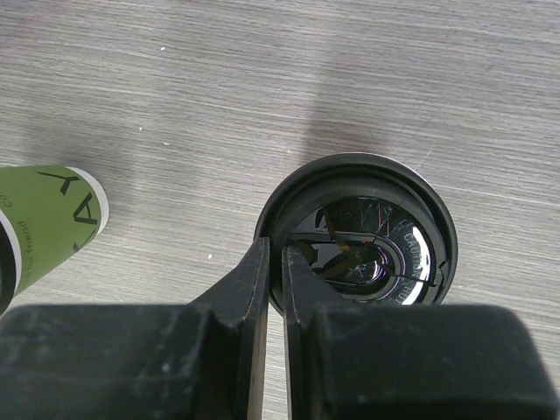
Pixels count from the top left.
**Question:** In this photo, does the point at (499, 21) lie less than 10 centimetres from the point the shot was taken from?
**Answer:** no

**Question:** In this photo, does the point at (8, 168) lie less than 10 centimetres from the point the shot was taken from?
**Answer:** no

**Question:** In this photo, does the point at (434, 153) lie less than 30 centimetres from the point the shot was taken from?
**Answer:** yes

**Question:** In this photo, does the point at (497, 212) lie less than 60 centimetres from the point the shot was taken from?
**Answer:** yes

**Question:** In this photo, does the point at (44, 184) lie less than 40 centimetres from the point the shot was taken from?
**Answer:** yes

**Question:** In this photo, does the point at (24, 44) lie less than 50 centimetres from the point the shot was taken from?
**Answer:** yes

